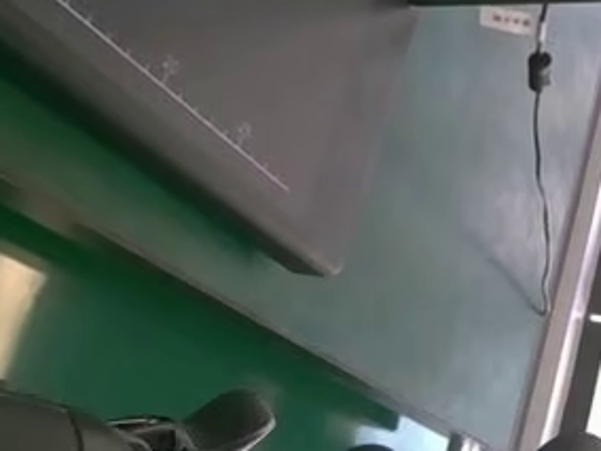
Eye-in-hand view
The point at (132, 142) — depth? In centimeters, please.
34
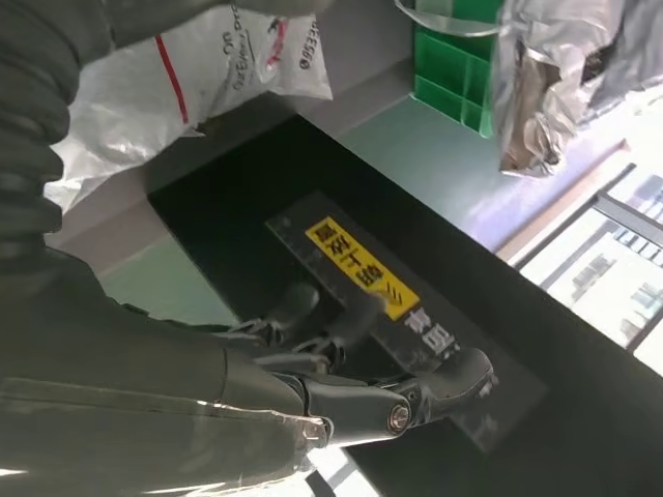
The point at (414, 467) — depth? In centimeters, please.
20
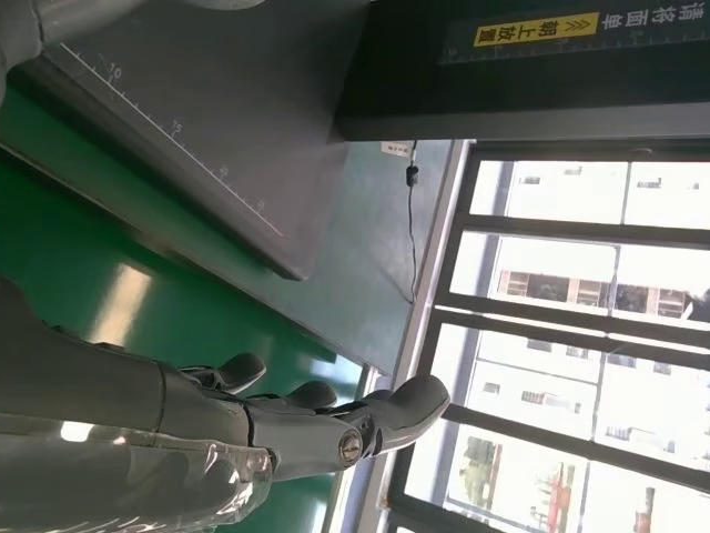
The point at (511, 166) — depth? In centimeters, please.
327
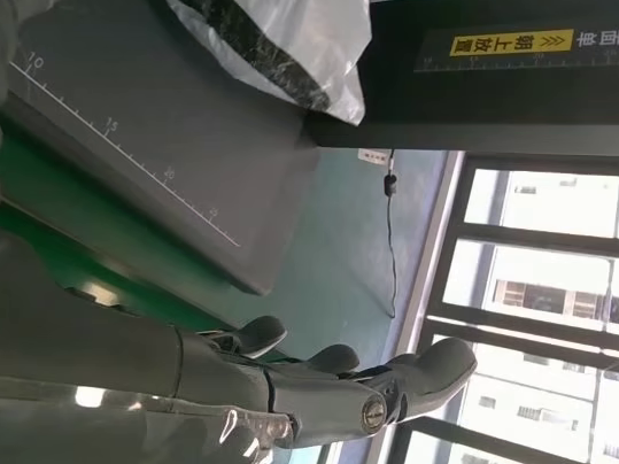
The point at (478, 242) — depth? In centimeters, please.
311
